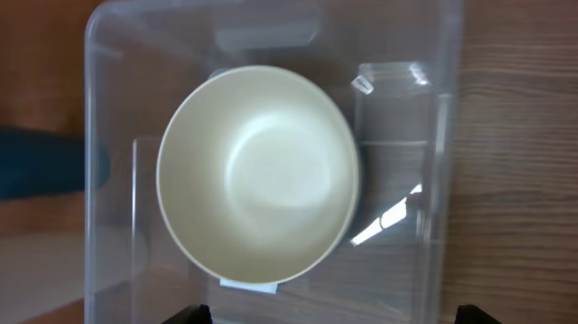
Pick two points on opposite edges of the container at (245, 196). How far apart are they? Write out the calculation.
True size ≈ 30.4 cm
Edge pixels: (86, 196), (447, 196)
Size in pixels = 447 − 86 = 361 px
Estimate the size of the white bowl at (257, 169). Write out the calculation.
True size ≈ 16.5 cm
Edge pixels: (258, 66), (258, 283)
Size in pixels = 283 − 66 = 217 px
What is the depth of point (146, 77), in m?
0.318
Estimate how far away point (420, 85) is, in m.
0.324
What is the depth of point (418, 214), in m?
0.331
